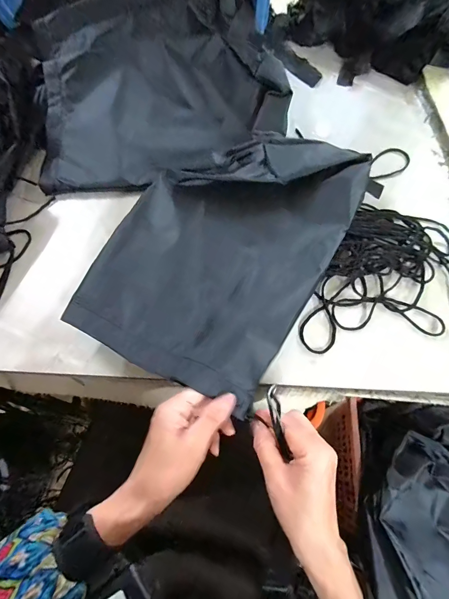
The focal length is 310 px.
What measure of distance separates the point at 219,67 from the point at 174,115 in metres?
0.12

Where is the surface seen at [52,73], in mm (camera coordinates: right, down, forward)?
(-296, -389, 525)

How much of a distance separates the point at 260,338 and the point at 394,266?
22.1 centimetres

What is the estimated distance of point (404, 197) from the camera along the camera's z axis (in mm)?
470

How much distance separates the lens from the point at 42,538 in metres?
0.25

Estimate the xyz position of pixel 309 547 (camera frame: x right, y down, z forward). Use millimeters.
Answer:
(69, 199, 245)

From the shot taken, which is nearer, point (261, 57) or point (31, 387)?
point (31, 387)

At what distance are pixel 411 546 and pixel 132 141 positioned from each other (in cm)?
90.1

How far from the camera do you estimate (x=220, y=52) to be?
0.52 m

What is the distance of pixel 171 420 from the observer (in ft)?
0.89

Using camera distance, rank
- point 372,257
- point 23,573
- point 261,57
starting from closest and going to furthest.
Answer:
point 23,573, point 372,257, point 261,57

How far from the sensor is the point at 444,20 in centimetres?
56.9

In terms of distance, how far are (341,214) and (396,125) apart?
29.4cm

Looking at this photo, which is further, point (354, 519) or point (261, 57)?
point (354, 519)

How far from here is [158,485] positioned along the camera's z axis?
253 millimetres

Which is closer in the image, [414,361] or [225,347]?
[225,347]

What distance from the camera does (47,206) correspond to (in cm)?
47.2

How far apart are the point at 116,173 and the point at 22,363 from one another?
318mm

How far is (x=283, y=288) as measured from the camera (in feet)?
1.23

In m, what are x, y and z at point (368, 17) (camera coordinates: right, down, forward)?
(0.285, -0.558, 0.604)

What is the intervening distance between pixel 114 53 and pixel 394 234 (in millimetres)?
561

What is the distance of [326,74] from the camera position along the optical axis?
61.7 cm

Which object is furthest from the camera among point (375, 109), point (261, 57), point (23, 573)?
point (375, 109)
